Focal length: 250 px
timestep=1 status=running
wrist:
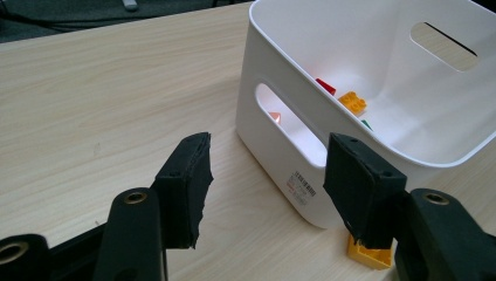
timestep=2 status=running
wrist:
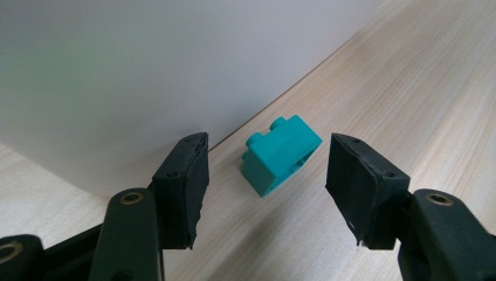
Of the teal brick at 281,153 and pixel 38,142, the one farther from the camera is the teal brick at 281,153.
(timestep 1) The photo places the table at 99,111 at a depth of 30 centimetres.
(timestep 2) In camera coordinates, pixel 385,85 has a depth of 19 centimetres.
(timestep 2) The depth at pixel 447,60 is 22 centimetres.
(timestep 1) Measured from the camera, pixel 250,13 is 19 centimetres away.
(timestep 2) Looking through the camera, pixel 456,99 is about 19 centimetres away.
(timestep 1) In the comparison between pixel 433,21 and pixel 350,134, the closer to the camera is pixel 350,134.
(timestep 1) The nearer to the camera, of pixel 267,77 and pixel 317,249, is pixel 267,77.
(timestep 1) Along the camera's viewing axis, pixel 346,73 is 39 centimetres out.
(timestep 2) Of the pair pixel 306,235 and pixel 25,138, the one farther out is pixel 306,235.
